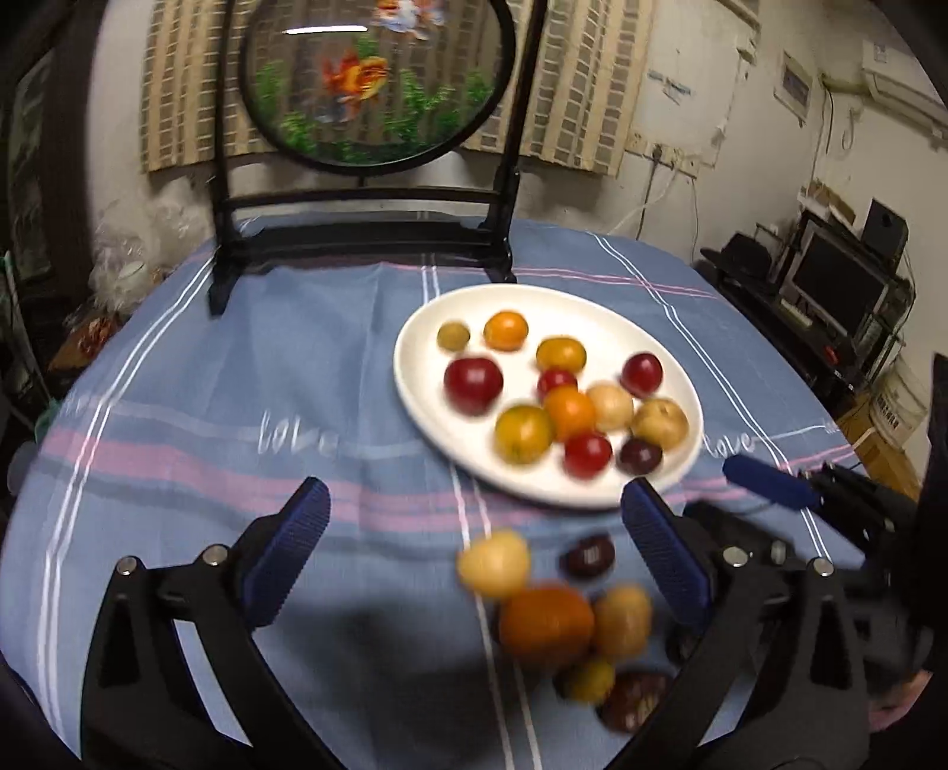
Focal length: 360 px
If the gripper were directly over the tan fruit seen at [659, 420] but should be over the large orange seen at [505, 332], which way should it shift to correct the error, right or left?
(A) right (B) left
(B) left
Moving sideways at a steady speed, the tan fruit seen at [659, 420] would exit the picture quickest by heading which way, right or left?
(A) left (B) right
(B) right
